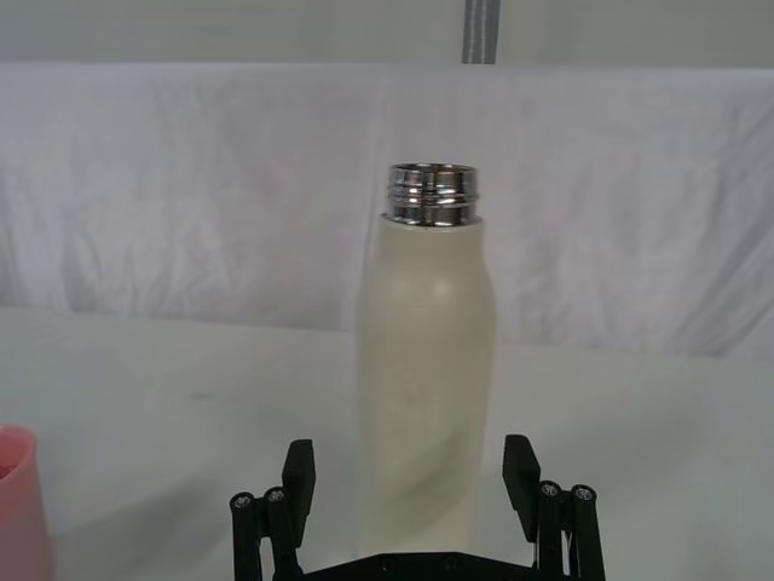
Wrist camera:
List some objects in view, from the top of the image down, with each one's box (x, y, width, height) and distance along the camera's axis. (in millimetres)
- white cloth: [0, 65, 774, 293]; 556 mm
- cream metal bottle: [357, 165, 138, 389]; 197 mm

